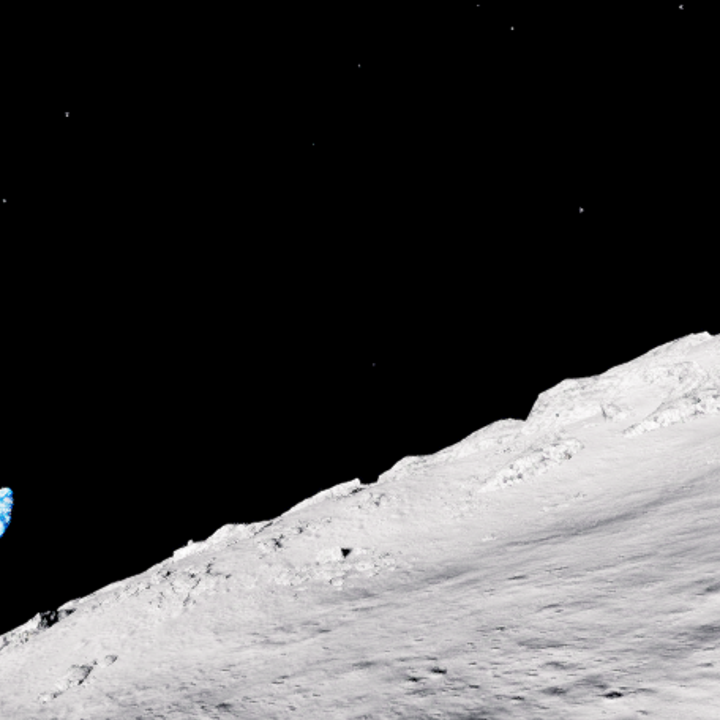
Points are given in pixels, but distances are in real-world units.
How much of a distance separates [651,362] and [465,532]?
41.7 meters

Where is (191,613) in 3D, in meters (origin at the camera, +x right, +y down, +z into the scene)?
(-14.01, 21.24, 38.98)

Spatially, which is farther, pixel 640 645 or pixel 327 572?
pixel 327 572

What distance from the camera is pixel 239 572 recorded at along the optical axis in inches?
1766

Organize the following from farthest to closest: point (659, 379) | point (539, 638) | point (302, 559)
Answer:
point (659, 379) > point (302, 559) > point (539, 638)

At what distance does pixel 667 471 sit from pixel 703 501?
41.6ft

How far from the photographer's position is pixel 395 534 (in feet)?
154

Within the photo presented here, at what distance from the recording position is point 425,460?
2820 inches

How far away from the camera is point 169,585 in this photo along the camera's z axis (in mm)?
46673

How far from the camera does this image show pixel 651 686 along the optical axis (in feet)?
46.0

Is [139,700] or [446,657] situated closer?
[446,657]

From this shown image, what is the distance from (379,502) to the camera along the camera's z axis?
5607 centimetres

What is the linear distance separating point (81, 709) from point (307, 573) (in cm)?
1832

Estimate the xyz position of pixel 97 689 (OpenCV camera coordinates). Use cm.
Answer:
(-1759, 2215, 3042)

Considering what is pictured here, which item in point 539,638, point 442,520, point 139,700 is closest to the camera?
point 539,638

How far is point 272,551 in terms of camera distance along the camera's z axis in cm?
4872

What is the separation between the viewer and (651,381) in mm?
66156

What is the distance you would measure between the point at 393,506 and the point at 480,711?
3987 cm

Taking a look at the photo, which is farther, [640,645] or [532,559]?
[532,559]

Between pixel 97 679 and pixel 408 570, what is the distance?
77.2 ft

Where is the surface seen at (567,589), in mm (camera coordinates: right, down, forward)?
(9228, 10532, 22748)

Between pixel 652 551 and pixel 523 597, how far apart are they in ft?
20.8

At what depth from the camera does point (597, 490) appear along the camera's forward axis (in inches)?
1758
